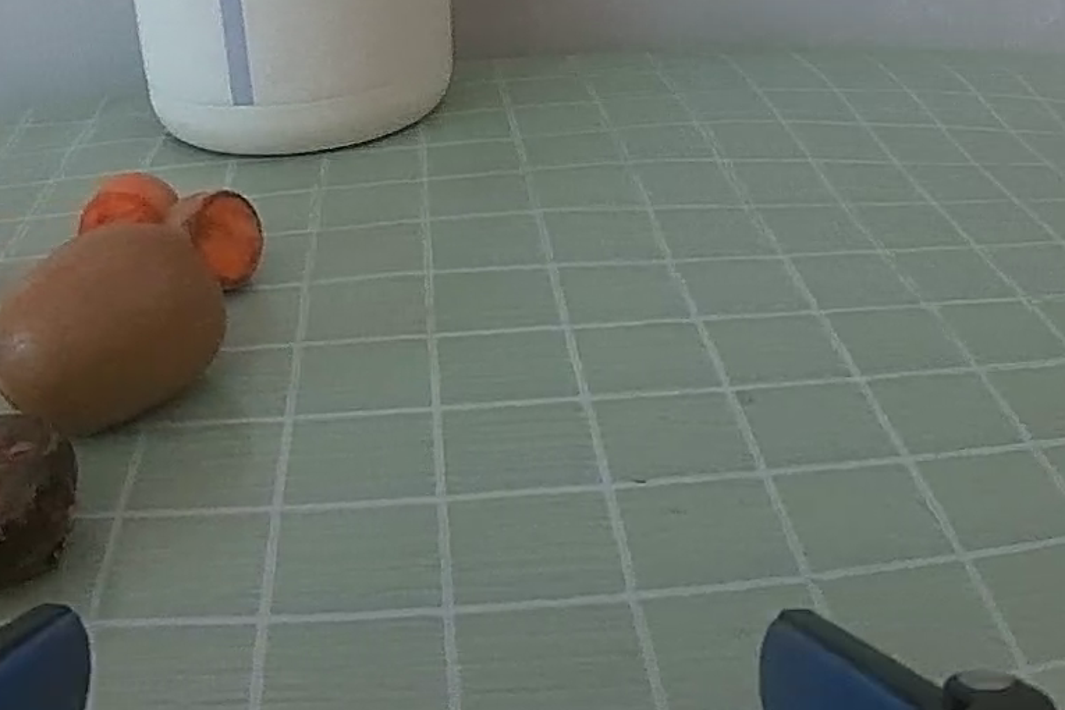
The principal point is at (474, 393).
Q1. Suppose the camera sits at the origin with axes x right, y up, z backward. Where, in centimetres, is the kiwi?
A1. (-7.6, 0.8, -23.5)

